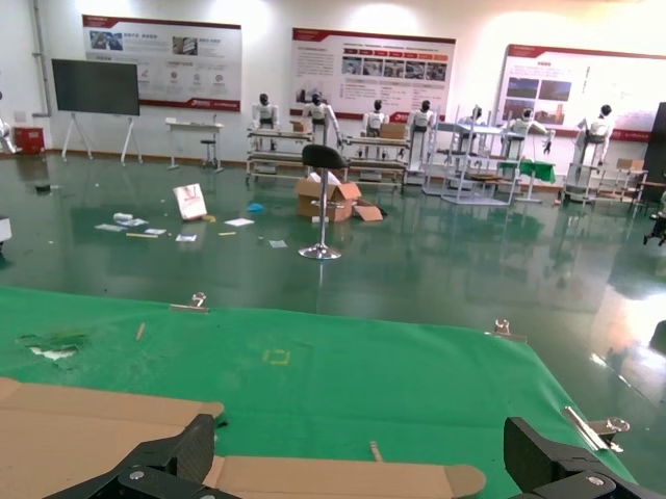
The depth of the point at <35, 280> is 8.7 feet.
The picture puts the point at <272, 182> at a depth of 18.6 feet.
The distance between the camera and the point at <257, 163> comes out to 18.8 feet.
From the viewpoint of this photo, the point at <594, 167> is 17.4 feet away.
In this image, the depth of the point at <307, 51> is roughly 17.8 feet.
Comparing the point at <543, 250> with the point at <538, 27>, the nearer to the camera is the point at <543, 250>.
The 3D distance between the point at <594, 167> and the point at <272, 182> comes to 14.1 feet.
In the real scene, the point at <257, 163> and the point at <307, 51> are separated by 5.4 feet, point to point.
